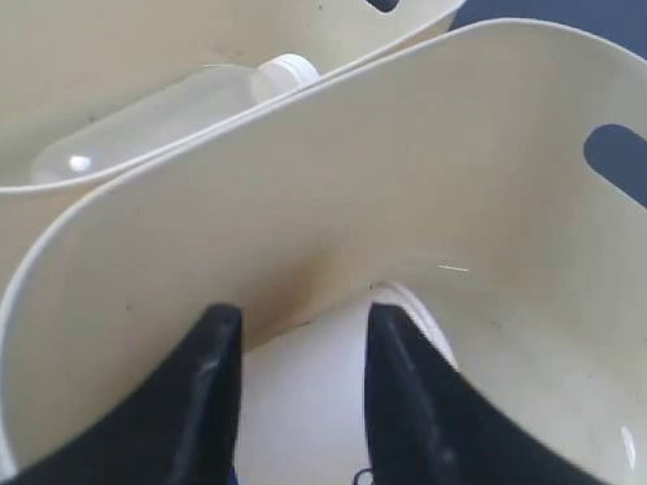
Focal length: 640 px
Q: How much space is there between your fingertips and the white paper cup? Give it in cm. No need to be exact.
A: 14cm
